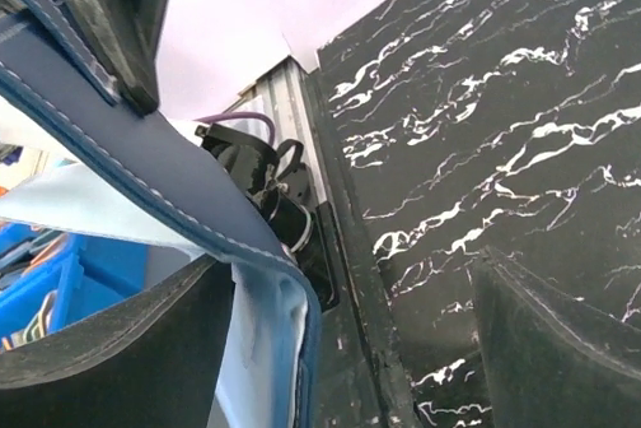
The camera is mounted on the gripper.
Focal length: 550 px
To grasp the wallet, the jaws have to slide left.
